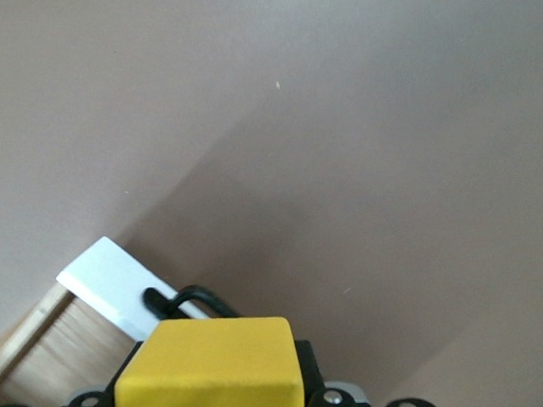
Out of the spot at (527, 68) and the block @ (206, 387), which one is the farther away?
the spot at (527, 68)
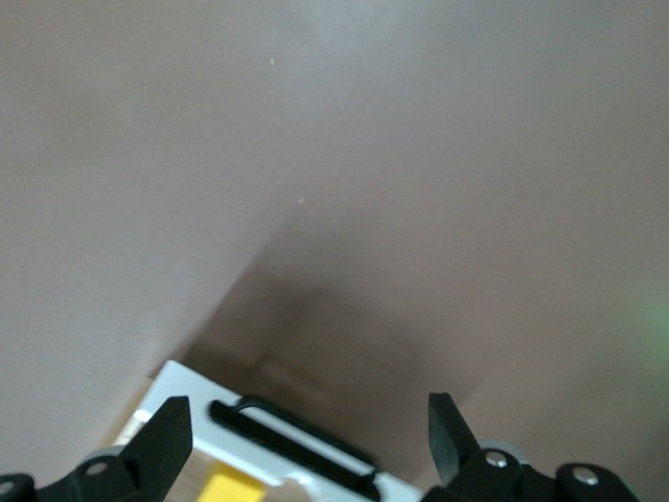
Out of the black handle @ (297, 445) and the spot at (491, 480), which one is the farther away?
the black handle @ (297, 445)
